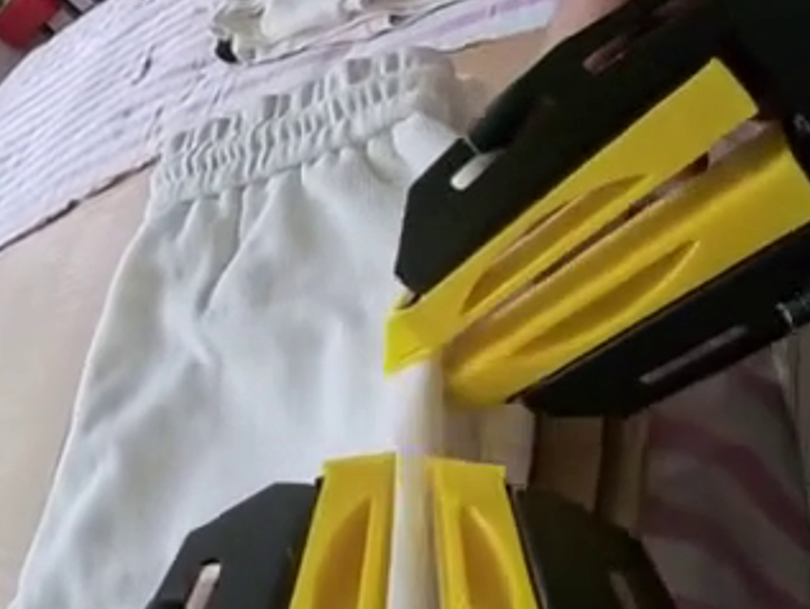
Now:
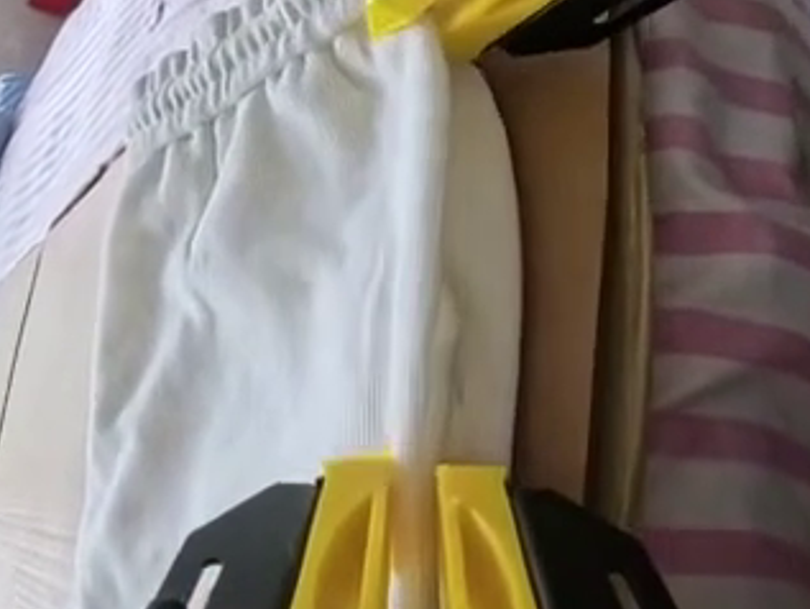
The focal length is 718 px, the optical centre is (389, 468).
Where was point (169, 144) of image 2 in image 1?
[196, 199]
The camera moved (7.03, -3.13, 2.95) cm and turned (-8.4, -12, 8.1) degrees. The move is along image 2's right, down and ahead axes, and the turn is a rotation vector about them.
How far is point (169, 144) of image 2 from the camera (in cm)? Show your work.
Match in image 1: (196, 199)
Lens distortion: too large to triangulate
Depth ≈ 39.6 cm
